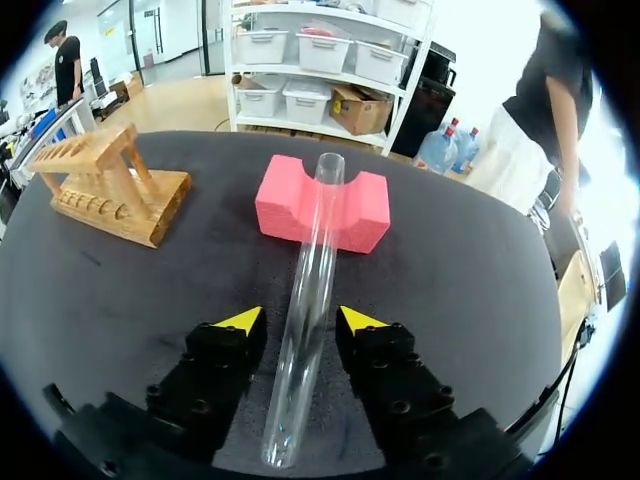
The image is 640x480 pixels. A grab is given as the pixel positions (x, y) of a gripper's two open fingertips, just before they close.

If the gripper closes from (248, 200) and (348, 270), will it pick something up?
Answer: Yes

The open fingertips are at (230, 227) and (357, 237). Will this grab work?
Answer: No

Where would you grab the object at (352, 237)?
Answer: [[250, 223], [379, 243]]

